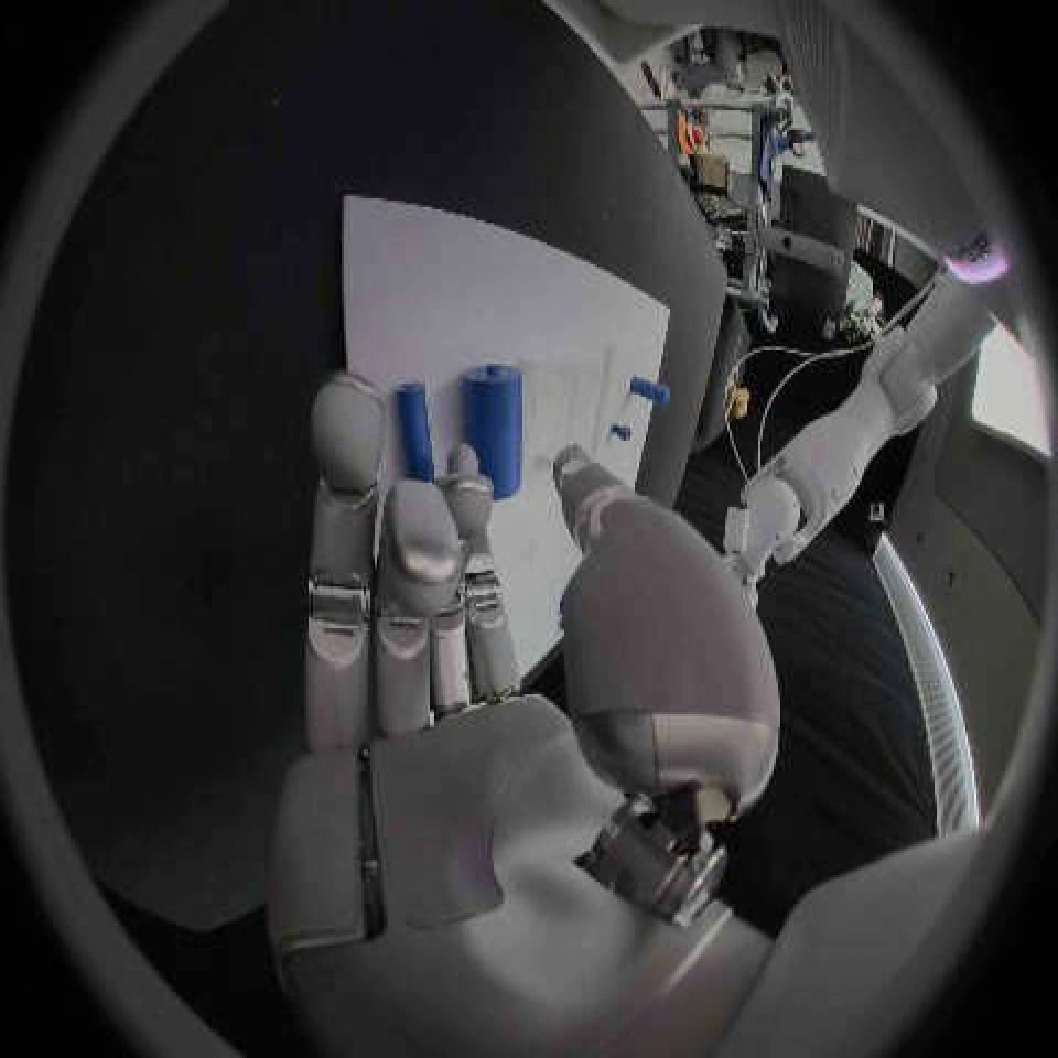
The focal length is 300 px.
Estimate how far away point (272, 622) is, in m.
0.128
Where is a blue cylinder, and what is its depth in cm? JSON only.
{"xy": [490, 395], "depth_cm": 14.7}
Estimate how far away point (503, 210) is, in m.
0.135
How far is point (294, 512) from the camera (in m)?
0.122
